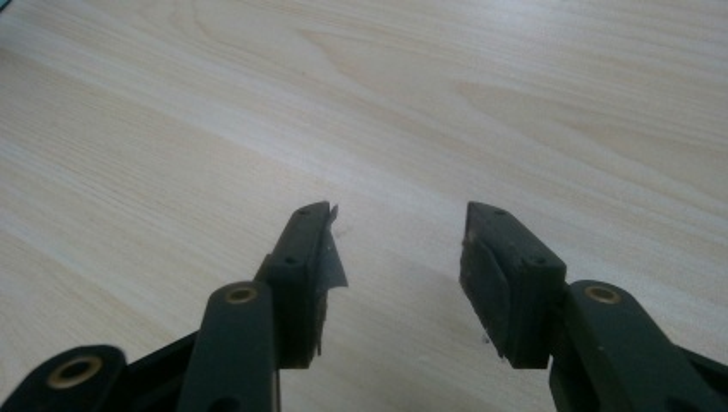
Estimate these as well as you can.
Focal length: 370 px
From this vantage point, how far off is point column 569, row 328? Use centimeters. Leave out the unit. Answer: 7
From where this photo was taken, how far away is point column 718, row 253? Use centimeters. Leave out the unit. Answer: 13
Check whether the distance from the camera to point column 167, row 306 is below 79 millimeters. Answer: No.
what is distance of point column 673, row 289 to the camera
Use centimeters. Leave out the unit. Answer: 13
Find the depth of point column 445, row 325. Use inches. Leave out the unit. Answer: 5
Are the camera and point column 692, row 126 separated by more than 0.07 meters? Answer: Yes.
